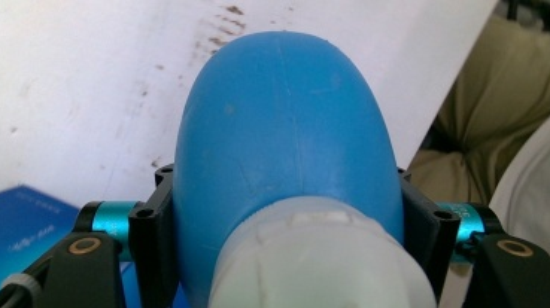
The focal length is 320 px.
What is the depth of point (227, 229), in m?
0.077
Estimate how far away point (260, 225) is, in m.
0.064
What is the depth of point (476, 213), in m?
0.087
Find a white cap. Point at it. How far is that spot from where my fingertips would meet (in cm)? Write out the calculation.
Where the fingertips would meet: at (277, 199), depth ≈ 11.4 cm
White cap: at (321, 290), depth ≈ 5.2 cm
Ahead = object depth − fingertip depth = 5.2 − 11.4 = -6.2 cm
Right of the fingertips ≈ 0.2 cm
Down from the fingertips ≈ 1.1 cm
Distance = √(ahead² + right² + down²) = √((-6.2)² + 0.2² + 1.1²) = 6.3 cm
